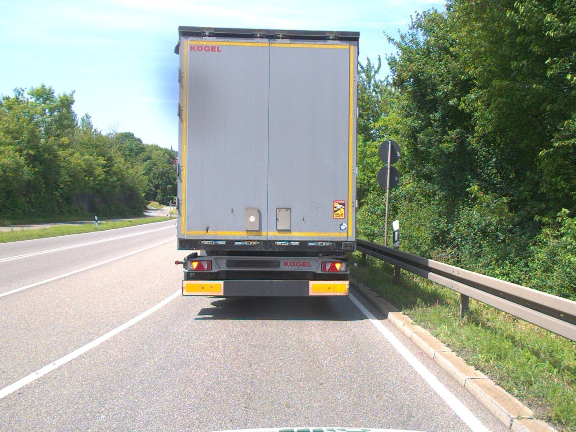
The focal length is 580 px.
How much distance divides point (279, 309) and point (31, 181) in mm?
49135

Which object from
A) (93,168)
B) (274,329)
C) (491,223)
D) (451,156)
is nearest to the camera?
(274,329)

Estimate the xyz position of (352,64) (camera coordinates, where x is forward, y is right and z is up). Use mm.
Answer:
(8221, 921, 2050)

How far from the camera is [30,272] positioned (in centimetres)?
1426

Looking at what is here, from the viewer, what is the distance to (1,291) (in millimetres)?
10864

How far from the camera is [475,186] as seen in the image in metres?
14.8

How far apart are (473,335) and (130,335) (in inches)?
161

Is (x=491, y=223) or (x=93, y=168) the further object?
(x=93, y=168)

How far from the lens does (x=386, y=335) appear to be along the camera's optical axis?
24.2ft

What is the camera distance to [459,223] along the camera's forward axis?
51.1 feet

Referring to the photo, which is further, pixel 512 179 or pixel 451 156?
pixel 451 156

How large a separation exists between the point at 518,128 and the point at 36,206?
4986 cm

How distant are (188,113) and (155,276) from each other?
6354 millimetres

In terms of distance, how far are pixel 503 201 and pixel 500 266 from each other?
1.35 m

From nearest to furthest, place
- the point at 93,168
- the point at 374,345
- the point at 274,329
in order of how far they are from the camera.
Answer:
the point at 374,345, the point at 274,329, the point at 93,168

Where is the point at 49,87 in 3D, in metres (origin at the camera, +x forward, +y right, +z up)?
(65.69, -26.90, 13.76)

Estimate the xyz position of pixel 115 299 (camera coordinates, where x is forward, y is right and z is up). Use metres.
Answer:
(10.15, -3.01, -1.38)

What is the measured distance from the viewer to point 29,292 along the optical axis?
1077 cm

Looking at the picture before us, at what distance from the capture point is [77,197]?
70.1 meters

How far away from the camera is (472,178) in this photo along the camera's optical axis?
49.2 feet

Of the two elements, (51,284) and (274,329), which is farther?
(51,284)

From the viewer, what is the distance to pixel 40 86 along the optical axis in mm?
64684

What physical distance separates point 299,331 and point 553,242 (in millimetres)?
5384
